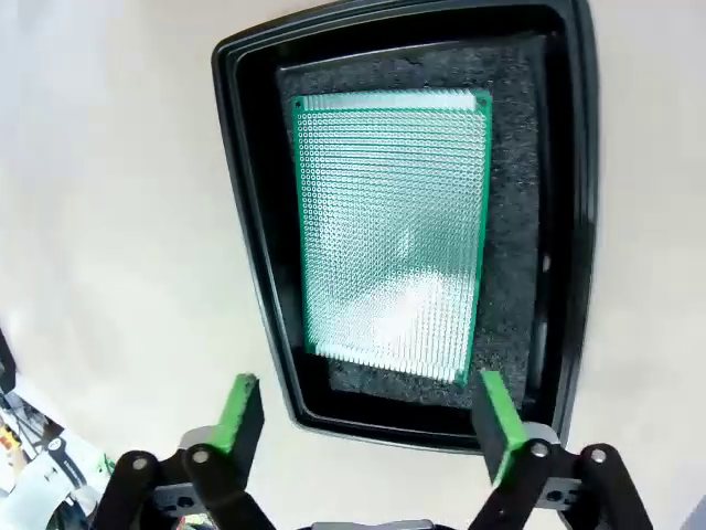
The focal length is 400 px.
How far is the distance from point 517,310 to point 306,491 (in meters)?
0.221

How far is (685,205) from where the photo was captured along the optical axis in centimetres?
11.9

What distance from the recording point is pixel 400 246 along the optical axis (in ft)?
0.531

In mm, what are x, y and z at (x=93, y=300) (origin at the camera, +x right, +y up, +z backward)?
(-219, -24, -283)

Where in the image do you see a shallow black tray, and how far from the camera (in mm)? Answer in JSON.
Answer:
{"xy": [248, 211], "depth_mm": 162}

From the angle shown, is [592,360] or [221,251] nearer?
[592,360]

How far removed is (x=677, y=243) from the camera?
0.125 meters

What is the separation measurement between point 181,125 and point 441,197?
0.461 ft

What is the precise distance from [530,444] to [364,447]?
6.24 inches

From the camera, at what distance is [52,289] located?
1.022 feet

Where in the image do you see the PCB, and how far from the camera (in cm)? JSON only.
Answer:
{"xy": [392, 232], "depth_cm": 16.1}

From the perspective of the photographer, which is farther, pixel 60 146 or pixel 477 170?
pixel 60 146

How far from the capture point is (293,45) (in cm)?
13.4

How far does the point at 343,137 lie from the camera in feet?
0.504

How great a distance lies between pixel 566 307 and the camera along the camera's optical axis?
0.131 m

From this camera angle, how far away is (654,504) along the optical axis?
172 mm

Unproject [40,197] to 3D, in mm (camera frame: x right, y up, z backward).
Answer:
(-276, 67, -267)

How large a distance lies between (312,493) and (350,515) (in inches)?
1.36
